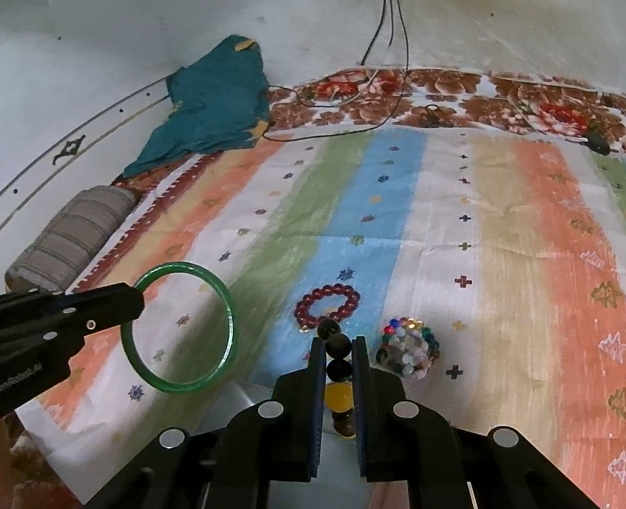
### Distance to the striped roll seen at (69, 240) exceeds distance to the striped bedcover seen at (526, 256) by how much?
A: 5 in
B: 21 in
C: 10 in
C

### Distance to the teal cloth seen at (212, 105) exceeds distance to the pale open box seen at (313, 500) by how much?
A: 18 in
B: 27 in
B

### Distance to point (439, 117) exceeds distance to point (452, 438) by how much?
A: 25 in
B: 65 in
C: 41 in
A

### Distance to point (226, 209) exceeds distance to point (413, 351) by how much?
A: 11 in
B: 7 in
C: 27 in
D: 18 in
A

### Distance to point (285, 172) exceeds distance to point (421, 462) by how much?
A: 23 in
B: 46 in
A

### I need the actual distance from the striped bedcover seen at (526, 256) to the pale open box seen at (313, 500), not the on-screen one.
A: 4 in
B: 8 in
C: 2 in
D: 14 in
D

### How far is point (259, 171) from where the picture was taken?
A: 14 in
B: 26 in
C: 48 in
B

